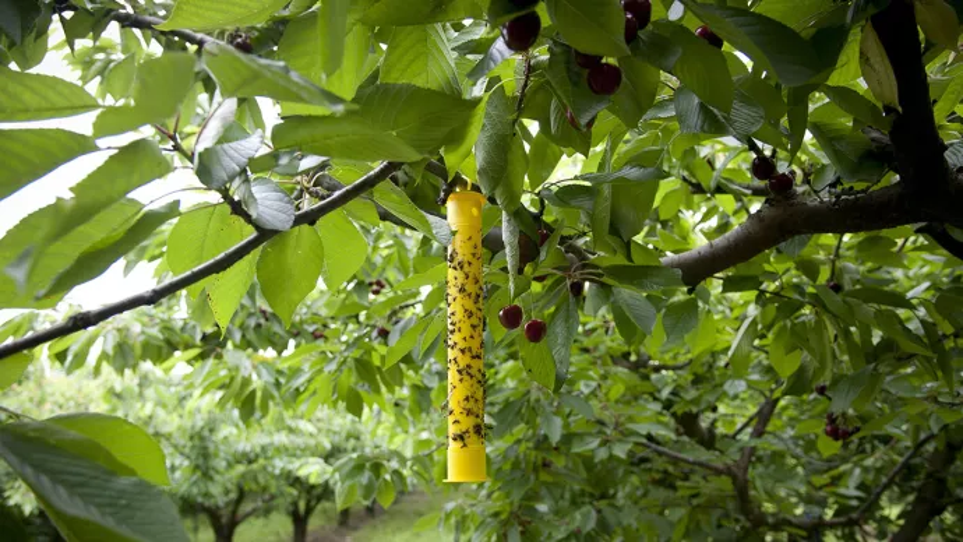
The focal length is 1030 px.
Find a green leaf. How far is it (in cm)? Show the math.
Position in the image: (342, 138)
Edge pixels: (274, 129), (420, 154)
Apparent size = sqrt((420 - 274)**2 + (154 - 129)**2) = 148 px
Real size ~ 10.7 cm
Depth = focal length * real size / apparent size = 1030 * 10.7 / 148 = 74.5 cm
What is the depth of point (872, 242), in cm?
151.8
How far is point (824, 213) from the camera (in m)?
1.238
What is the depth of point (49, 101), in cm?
67.9
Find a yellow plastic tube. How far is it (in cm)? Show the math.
Position in the image: (465, 340)
Edge pixels: (465, 192), (465, 479)
Apparent size = 479 - 192 = 287 px
Real size ~ 28.6 cm
Depth = focal length * real size / apparent size = 1030 * 28.6 / 287 = 102.6 cm
